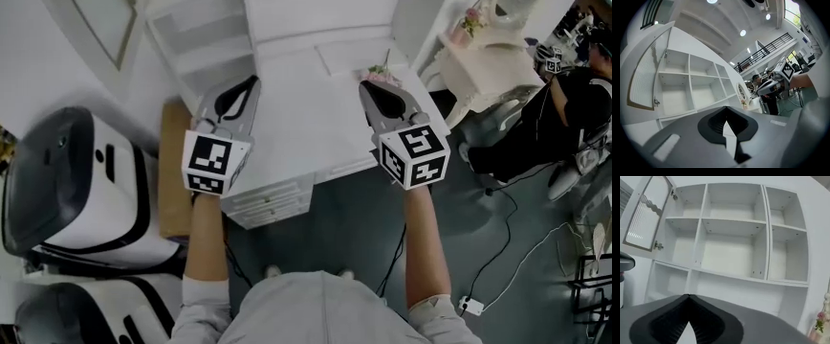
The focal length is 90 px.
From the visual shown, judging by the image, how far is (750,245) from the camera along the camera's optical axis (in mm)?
749

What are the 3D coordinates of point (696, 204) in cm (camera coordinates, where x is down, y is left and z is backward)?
(-54.6, 24.1, -78.3)

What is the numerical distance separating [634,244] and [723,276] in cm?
63.3

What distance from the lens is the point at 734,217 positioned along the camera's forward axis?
772 millimetres

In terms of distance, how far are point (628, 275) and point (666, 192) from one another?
98.6cm

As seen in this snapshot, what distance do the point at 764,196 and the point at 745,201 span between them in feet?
0.741

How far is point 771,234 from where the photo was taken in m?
0.524

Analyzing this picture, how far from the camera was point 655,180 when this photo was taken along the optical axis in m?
0.334

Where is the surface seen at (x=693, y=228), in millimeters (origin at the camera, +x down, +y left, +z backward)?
(-251, 237, -684)

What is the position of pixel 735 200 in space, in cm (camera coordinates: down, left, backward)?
(-50.2, -11.9, -73.5)

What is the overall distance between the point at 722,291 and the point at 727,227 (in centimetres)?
46.7

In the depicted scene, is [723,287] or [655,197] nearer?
[655,197]

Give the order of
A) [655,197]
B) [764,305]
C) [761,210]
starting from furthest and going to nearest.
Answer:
[764,305], [761,210], [655,197]

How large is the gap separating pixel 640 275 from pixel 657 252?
0.484m

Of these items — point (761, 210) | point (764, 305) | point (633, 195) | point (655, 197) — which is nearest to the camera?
point (633, 195)

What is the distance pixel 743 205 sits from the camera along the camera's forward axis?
2.577ft

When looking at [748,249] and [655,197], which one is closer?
[655,197]

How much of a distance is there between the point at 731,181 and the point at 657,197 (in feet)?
1.750

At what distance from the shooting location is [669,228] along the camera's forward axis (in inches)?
23.18

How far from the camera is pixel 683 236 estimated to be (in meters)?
0.738

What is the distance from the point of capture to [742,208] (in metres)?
0.781

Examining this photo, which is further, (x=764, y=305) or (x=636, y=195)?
(x=764, y=305)

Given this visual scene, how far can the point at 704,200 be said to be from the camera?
1.763 feet
